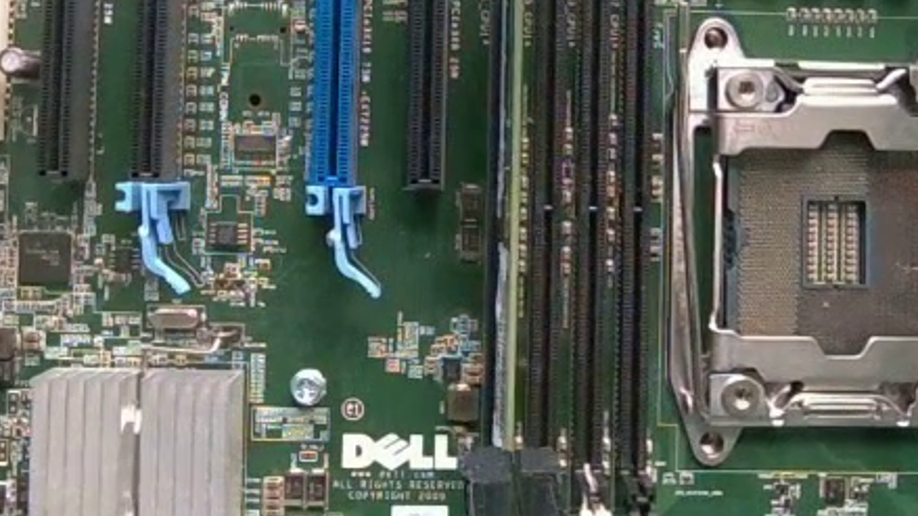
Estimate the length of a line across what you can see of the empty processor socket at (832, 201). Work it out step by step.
Physical span ≈ 8.4 cm
Edge pixels: (832, 63), (832, 427)
Span in the image = 427 - 63 = 364 px
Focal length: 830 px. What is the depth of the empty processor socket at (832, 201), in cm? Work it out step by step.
Depth = focal length × physical span / span in the image = 830 × 8.4 / 364 = 19.2 cm
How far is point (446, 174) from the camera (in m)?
0.193
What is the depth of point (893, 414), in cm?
18.9
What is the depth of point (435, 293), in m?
0.192
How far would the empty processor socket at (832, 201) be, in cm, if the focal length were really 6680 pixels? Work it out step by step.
Depth = focal length × physical span / span in the image = 6680 × 8.4 / 364 = 154.2 cm
